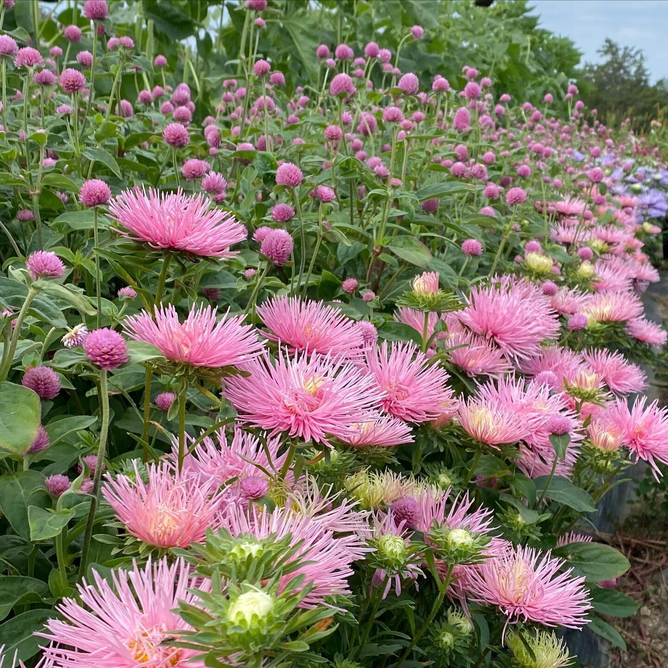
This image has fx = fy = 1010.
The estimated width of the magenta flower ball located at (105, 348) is 0.024 m.
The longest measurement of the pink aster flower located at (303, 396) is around 0.089 m.
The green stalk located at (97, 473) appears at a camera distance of 0.540 m.
